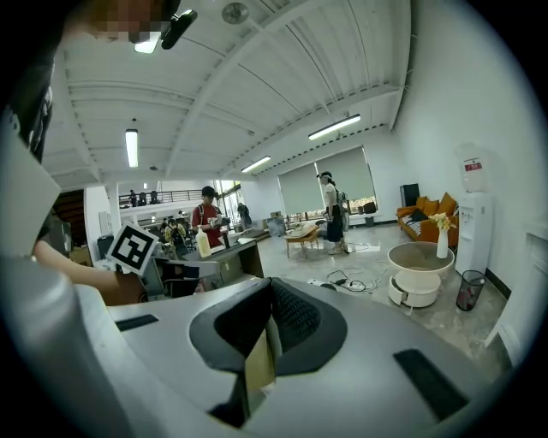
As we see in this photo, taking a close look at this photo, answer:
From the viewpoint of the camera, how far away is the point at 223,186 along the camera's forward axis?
16.838ft

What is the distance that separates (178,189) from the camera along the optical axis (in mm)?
4519

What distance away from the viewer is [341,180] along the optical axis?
12.262ft

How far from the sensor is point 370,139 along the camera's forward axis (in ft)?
9.618

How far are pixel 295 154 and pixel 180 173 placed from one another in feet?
12.303

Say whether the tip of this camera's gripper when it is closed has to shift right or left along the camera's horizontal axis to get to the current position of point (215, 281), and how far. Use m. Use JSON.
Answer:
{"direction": "left", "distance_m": 0.730}

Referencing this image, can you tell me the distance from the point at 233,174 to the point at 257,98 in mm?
3167

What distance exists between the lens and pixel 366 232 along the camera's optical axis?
9.787 ft

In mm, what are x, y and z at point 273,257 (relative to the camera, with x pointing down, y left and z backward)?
(895, 37, -2816)

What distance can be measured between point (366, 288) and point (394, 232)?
2173 mm

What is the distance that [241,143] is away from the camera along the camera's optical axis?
2.851 m

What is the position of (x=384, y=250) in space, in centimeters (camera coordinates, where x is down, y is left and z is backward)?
(55.0, -184.8, -178.9)

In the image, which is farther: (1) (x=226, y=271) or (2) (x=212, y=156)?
(2) (x=212, y=156)

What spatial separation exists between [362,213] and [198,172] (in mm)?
5308

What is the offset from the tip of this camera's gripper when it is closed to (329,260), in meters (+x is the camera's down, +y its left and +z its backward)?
(0.678, -0.931, -1.959)

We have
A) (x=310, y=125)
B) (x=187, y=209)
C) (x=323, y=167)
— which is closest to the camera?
(x=310, y=125)

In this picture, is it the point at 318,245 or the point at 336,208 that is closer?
the point at 336,208

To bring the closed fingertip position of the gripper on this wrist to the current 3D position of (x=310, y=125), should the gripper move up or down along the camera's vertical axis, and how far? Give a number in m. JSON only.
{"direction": "up", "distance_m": 1.935}

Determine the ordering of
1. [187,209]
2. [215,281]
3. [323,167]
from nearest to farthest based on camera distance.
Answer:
[215,281] < [323,167] < [187,209]

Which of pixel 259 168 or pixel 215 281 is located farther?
pixel 259 168

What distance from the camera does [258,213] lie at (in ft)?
18.779

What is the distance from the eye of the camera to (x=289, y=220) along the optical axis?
16.517 ft

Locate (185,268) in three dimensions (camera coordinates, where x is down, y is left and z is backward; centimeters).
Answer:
(8.3, 14.8, -18.0)

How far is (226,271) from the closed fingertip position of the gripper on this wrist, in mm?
1743

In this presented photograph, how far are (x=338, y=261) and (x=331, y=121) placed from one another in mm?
3014

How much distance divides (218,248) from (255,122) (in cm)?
241.5

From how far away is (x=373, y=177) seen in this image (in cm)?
314.8
